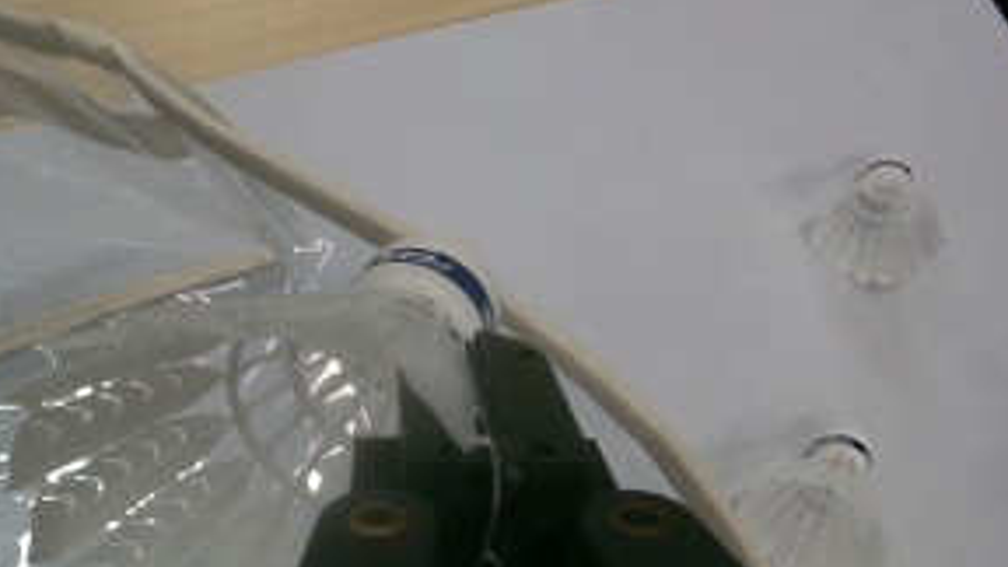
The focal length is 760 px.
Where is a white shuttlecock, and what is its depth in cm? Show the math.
Position in the image: (873, 236)
Edge pixels: (840, 272), (919, 193)
Size in the image = sqrt((919 - 840)^2 + (272 - 193)^2) = 112 px
Physical size: about 6.0 cm
Distance from the camera = focal length * physical size / size in the image = 760 * 6.0 / 112 = 40.7 cm
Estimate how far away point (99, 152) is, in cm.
34.7
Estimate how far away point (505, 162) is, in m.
0.400
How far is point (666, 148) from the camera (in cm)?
42.9
